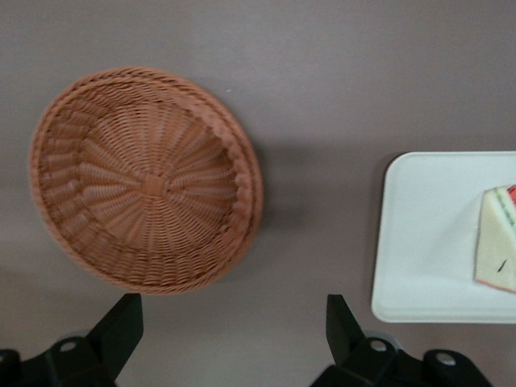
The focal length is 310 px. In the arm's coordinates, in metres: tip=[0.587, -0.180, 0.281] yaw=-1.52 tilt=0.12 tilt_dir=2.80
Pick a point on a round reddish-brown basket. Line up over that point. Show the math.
Round reddish-brown basket: at (146, 179)
Spot straight below the gripper: (257, 190)
Offset right in the image: about -0.156 m
Offset up in the image: about 0.002 m
Image right, in the arm's axes = (cos(yaw), sin(yaw)) = (cos(-1.52), sin(-1.52)) = (0.051, -0.999)
Image up, in the arm's axes = (-sin(yaw), cos(yaw)) = (0.999, 0.051)
Move = offset right * image right + offset up * image up = -0.156 * (0.051, -0.999) + 0.002 * (0.999, 0.051) = (-0.006, 0.156) m
New position = tip + move = (0.587, -0.180) + (-0.006, 0.156) = (0.581, -0.024) m
Distance to move = sqrt((-0.006)^2 + 0.156^2) = 0.156 m
Lined up to begin with (within 0.02 m)? 0.156 >= 0.02, so no
